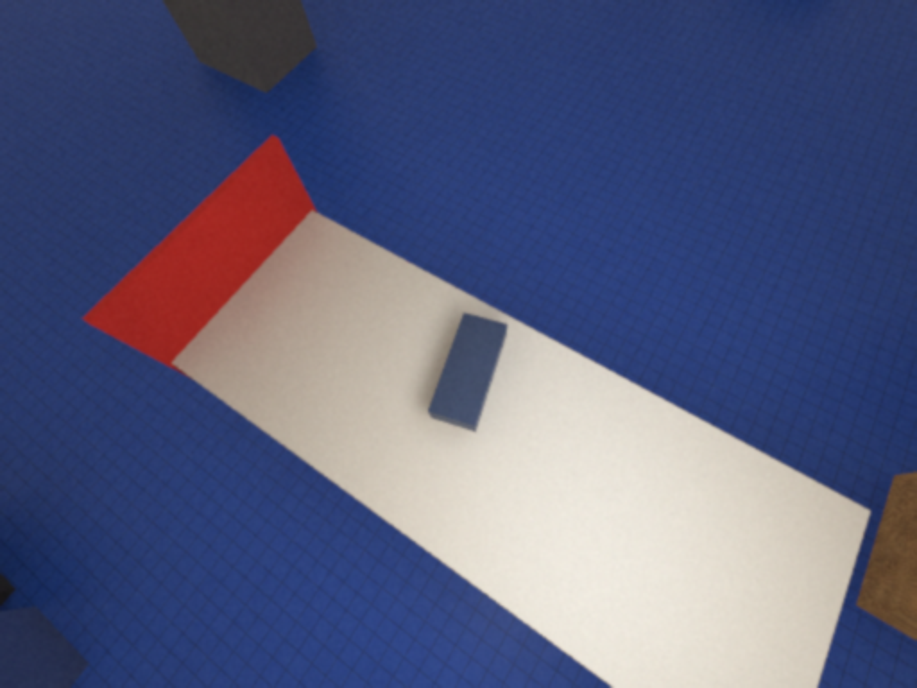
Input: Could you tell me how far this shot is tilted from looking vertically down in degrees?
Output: 23
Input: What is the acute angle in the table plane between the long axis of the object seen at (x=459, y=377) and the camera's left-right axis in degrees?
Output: 72
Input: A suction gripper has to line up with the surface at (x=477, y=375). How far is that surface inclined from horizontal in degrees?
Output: 0
